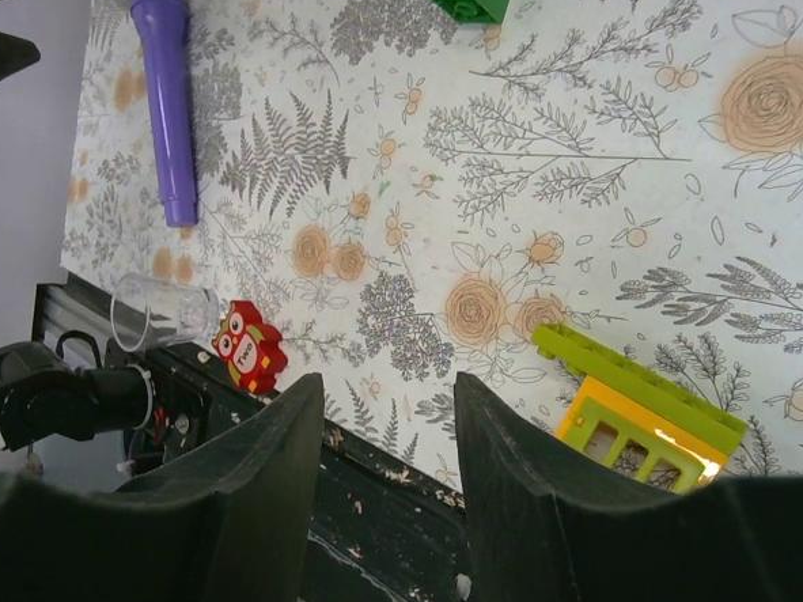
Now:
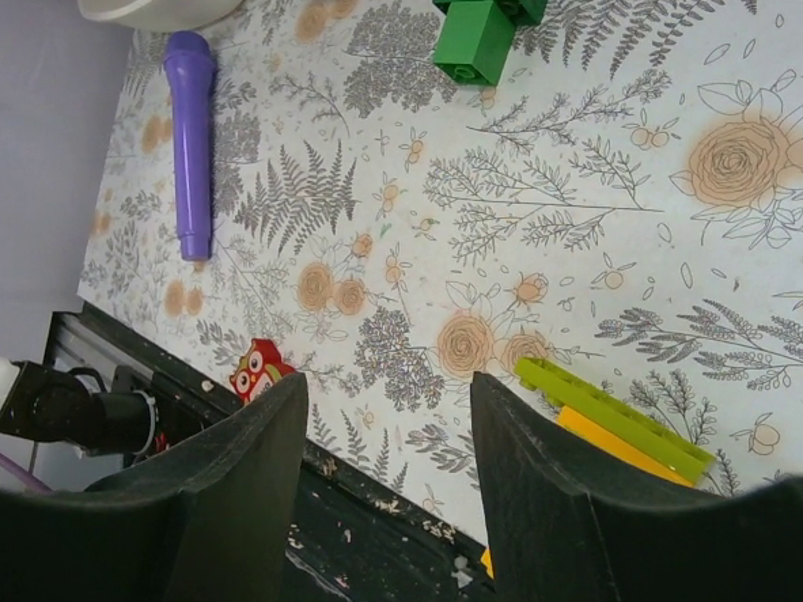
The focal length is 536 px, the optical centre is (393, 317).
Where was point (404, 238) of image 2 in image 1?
[404, 197]
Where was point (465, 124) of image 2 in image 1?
[467, 68]
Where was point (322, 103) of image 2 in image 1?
[308, 50]
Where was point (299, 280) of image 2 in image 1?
[293, 245]
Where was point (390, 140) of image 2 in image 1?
[385, 89]
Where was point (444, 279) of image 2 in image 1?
[450, 240]
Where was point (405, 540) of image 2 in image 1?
[418, 510]
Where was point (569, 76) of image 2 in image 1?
[584, 9]
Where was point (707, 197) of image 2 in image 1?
[741, 143]
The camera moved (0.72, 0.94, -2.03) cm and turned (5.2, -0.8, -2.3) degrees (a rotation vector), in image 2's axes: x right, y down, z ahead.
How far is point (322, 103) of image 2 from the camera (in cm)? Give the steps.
In image 1: (308, 50)
Lens distortion: small
Corrected for the turn = (308, 50) rotated by (-5.2, 0.8, 2.3) degrees = (328, 106)
Parallax in x = 328 - 322 = 6 px, too small to triangulate
Estimated depth ≈ 44.2 cm
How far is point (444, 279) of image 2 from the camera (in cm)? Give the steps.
In image 1: (450, 240)
Lens distortion: small
Corrected for the turn = (450, 240) rotated by (-5.2, 0.8, 2.3) degrees = (459, 292)
Parallax in x = 459 - 444 = 15 px
Pixels from centre = 459 - 393 = 66 px
Depth = (focal length * move right - pixels from centre * move ahead) / parallax = (536 * 0.72 - 66 * (-2.03)) / 15 = (385.92 - (-133.98)) / 15 = 519.9 / 15 = 34.7 cm
